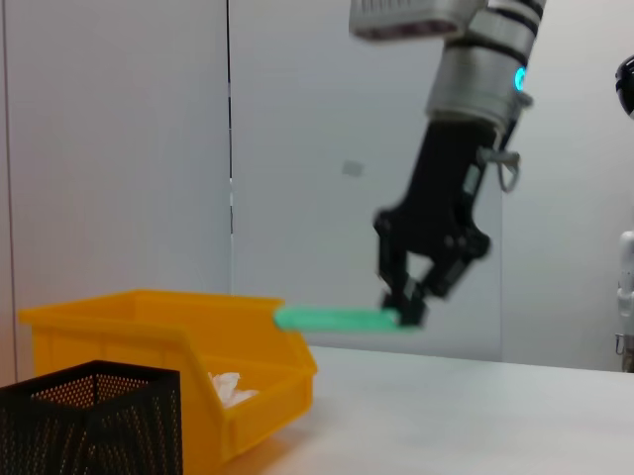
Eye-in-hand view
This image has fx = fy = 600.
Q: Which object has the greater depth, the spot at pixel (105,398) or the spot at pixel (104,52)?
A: The spot at pixel (104,52)
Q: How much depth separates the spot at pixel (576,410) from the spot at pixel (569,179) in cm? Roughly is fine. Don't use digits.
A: One hundred sixty-seven centimetres
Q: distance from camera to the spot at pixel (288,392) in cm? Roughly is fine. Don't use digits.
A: Forty-nine centimetres
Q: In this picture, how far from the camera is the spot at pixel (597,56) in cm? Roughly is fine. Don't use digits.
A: Two hundred twenty-four centimetres
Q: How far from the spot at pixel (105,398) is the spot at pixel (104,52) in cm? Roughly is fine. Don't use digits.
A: Forty-four centimetres
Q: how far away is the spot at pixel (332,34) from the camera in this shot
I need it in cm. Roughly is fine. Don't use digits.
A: Eighty-six centimetres
